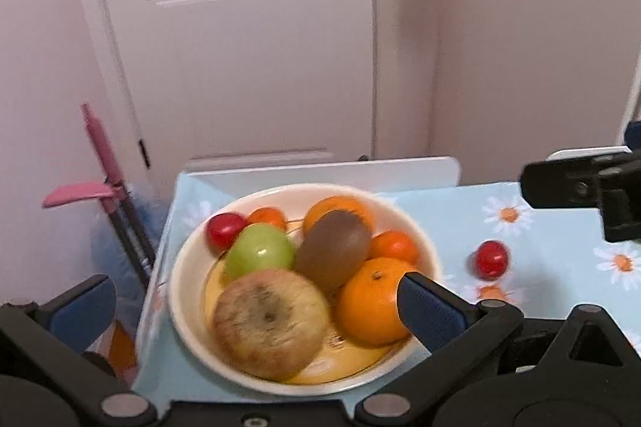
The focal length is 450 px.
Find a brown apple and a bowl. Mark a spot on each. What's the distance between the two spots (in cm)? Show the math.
Brown apple: at (271, 323), depth ≈ 25.7 cm
Bowl: at (318, 371), depth ≈ 28.3 cm
Gap across the image ≈ 5.7 cm
Depth gap = 28.3 - 25.7 = 2.6 cm
Distance = sqrt(gap across the image^2 + depth gap^2) = sqrt(5.7^2 + 2.6^2) = 6.3 cm
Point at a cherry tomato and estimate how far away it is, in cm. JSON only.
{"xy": [491, 258], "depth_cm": 32.2}
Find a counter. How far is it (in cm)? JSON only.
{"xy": [588, 294], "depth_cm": 29.4}
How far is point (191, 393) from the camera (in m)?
0.28
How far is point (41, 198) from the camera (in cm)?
95.5
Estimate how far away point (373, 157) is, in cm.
147.4
